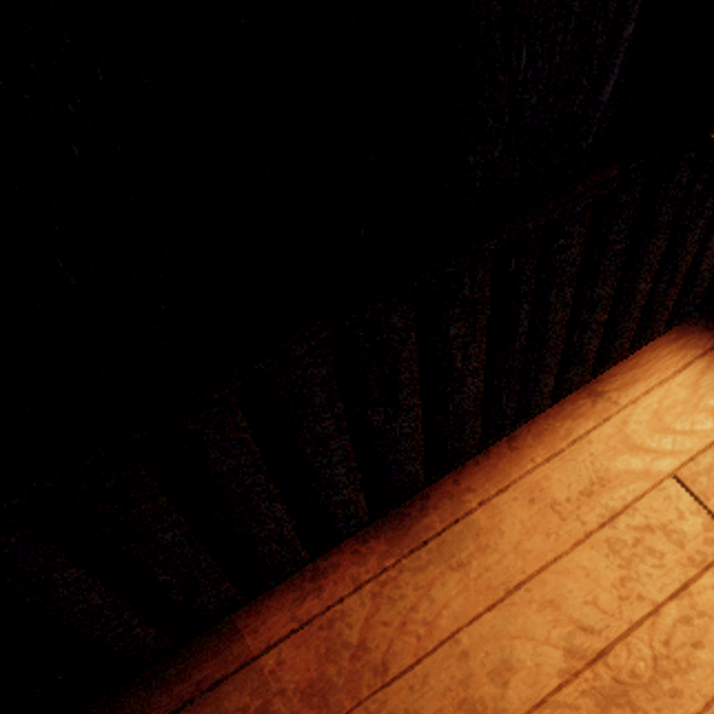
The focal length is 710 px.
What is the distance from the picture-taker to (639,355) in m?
2.13

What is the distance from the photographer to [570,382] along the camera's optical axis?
202 centimetres

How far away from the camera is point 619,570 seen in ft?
5.71

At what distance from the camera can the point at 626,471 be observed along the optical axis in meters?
1.91

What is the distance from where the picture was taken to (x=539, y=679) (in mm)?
1610

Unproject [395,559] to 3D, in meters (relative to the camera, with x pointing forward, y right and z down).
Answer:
(1.84, 0.11, 0.54)

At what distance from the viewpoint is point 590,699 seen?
1.57m

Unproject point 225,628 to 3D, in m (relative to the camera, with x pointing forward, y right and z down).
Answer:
(1.79, -0.32, 0.69)

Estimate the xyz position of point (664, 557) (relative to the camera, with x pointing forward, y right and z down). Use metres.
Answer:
(1.74, 0.82, 0.54)

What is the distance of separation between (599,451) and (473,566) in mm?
508

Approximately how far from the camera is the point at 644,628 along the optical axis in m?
1.64

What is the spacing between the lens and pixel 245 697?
1682 mm

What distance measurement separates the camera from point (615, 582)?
172 centimetres

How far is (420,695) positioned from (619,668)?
0.49 m

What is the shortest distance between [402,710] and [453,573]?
36cm
